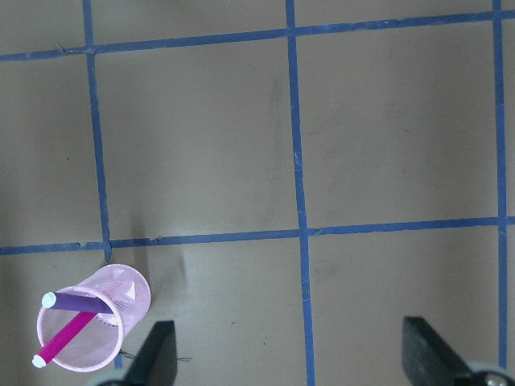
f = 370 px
1. Does the pink pen at column 49, row 351 appear on the right-hand side relative to the gripper? True or false?
False.
2. what depth is the pink pen at column 49, row 351 at
(Unit: cm) No need to be exact. Leave out the unit.
35
